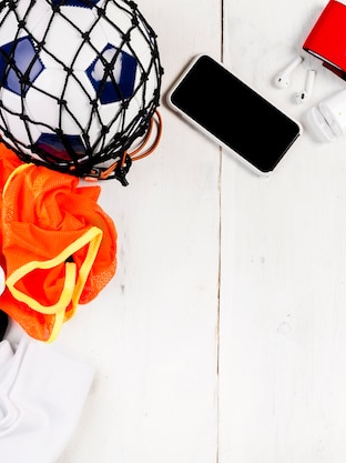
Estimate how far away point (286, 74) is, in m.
0.77
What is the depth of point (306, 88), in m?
0.78
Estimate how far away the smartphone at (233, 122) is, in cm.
77.1
